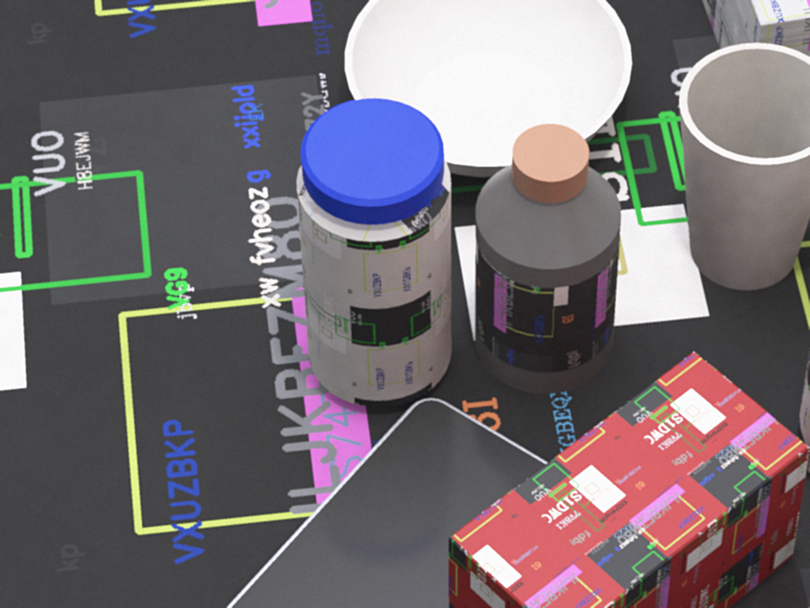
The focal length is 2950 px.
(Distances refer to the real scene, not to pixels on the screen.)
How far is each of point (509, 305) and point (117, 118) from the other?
0.23 meters

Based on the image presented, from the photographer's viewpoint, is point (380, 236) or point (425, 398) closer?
point (380, 236)

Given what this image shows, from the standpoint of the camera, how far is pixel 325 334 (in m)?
1.19

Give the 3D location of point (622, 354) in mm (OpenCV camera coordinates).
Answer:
(91, 21, 1238)

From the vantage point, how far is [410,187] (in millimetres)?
1121

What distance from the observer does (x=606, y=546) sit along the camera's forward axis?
3.570ft

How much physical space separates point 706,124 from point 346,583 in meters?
0.25

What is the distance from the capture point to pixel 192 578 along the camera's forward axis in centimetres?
117.3

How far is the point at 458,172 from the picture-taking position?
127.0cm

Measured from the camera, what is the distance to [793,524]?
115.3cm

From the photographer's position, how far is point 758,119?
1.25 meters

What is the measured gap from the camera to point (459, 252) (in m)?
1.27

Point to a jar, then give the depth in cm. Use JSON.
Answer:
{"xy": [376, 251], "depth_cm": 113.6}

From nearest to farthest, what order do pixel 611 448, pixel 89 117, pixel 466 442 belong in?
pixel 611 448 < pixel 466 442 < pixel 89 117

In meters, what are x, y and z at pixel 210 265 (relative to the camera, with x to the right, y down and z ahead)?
(-0.084, -0.017, 1.271)

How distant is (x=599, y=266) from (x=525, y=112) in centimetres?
16.3

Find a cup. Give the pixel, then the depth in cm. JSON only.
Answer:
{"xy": [739, 192], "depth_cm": 119.8}

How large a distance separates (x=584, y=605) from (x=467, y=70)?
1.116 ft

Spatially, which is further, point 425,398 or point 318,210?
point 425,398
